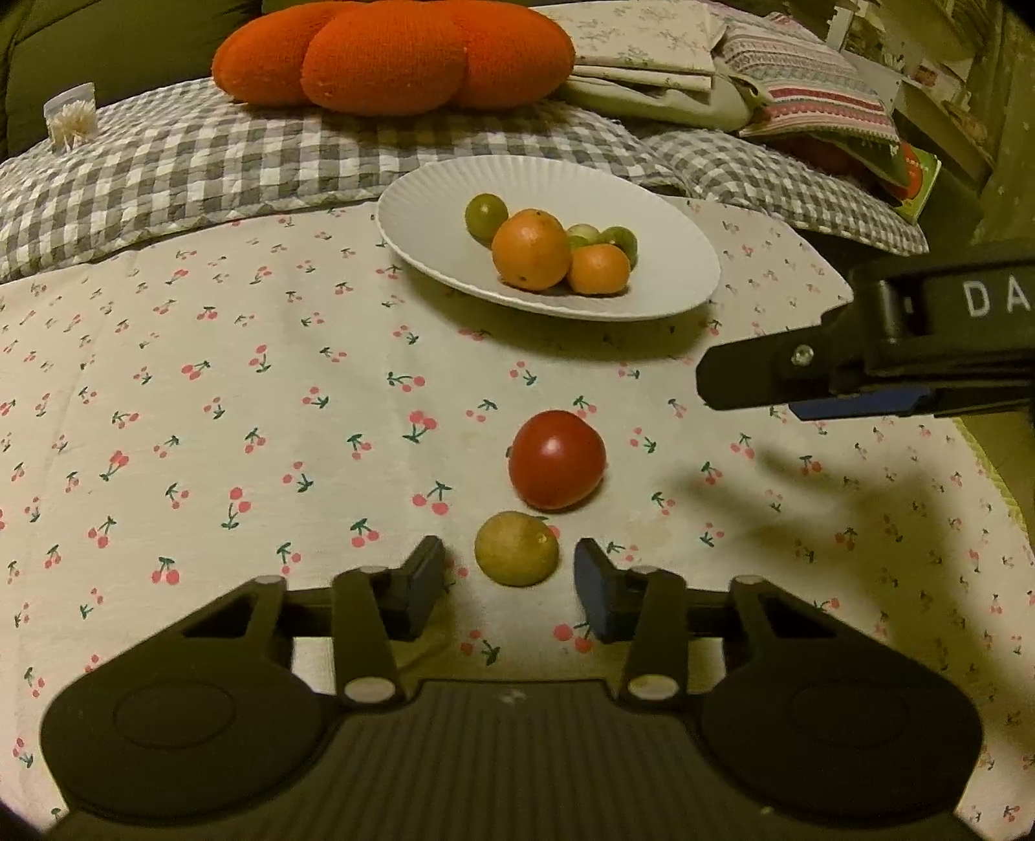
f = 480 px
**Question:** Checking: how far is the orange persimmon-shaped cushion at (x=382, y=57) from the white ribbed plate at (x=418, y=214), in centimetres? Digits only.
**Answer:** 14.4

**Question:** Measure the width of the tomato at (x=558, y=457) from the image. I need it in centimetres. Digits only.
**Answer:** 3.8

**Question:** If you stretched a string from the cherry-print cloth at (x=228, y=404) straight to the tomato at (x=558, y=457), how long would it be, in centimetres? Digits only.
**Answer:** 15.5

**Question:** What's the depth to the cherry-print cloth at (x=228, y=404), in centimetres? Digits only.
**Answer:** 20.0

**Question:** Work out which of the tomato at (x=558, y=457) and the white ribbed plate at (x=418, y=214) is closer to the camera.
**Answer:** tomato

